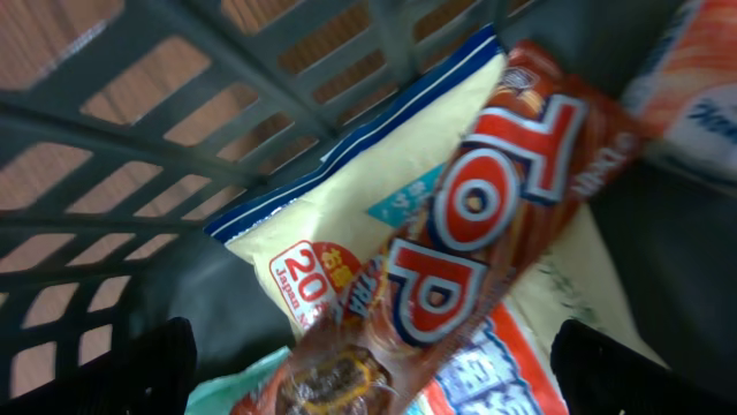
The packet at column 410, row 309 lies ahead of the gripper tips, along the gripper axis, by 0.022 metres.
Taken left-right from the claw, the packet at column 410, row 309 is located 0.013 metres right.
